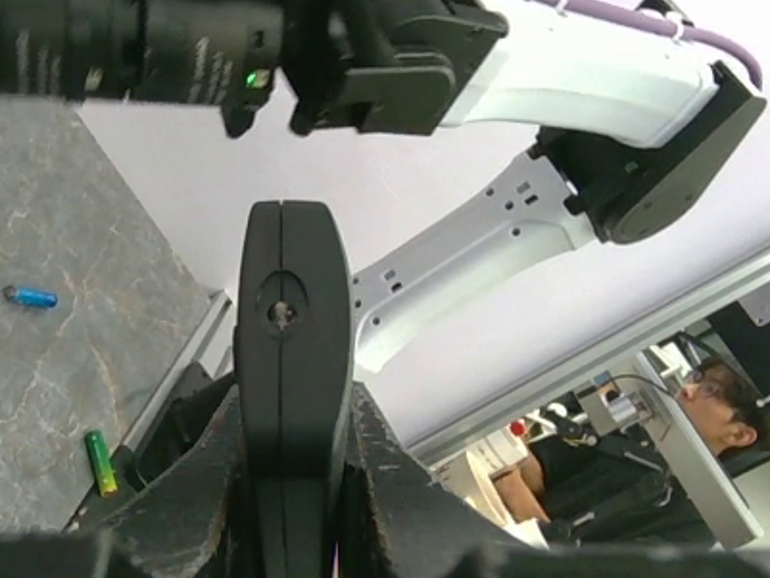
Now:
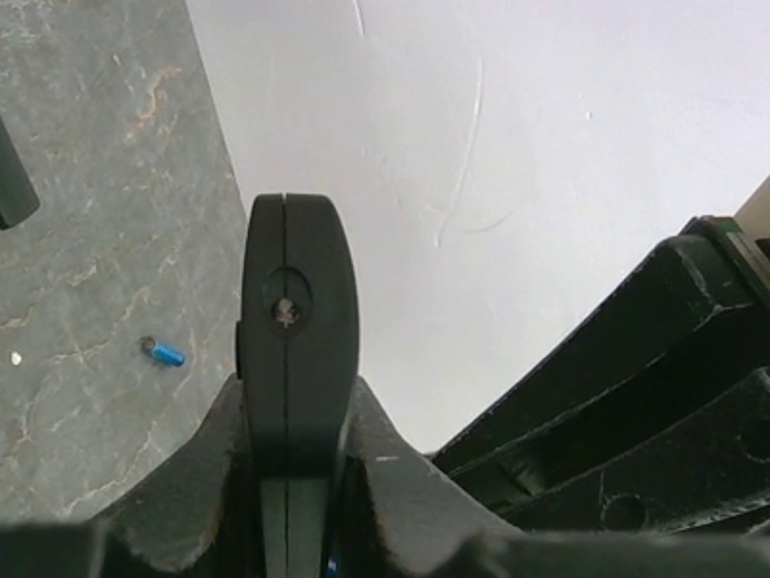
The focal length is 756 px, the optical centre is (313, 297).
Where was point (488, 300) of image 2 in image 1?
[366, 161]
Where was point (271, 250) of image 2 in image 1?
moved
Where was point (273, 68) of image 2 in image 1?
hidden
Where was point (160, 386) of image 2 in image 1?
[38, 329]
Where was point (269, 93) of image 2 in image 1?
hidden
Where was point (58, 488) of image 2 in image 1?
out of view
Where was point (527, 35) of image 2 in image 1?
out of view
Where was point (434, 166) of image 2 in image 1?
hidden
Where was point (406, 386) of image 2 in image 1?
hidden
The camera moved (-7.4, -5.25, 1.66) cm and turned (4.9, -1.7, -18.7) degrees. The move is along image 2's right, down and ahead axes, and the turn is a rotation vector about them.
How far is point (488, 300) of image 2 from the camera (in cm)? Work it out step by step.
Same point in image 1: (366, 161)
Lens distortion: small
Corrected for the turn = (366, 161) rotated by (-4.9, 1.7, 18.7) degrees = (418, 253)
Disparity in x = 418 − 488 = -70 px
Pixels from centre = 418 − 313 = 105 px
Depth = (focal length × move right − pixels from centre × move ahead) / disparity = (756 × (-7.4) − 105 × 1.66) / (-70) = (-5594.4 − 174.3) / (-70) = -5768.7 / (-70) = 82.4 cm
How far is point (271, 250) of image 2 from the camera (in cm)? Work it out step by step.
Same point in image 1: it moved, so can't triangulate
Estimated depth ≈ 9.2 cm
